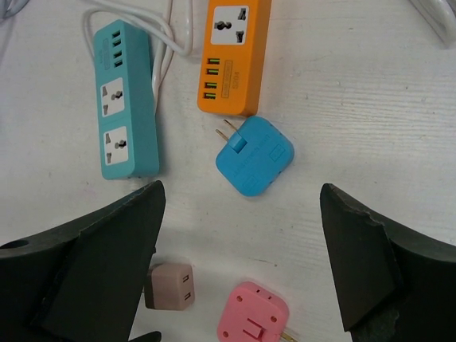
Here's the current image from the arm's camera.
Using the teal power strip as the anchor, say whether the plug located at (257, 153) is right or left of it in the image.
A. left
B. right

B

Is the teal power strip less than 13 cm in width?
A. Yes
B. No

A

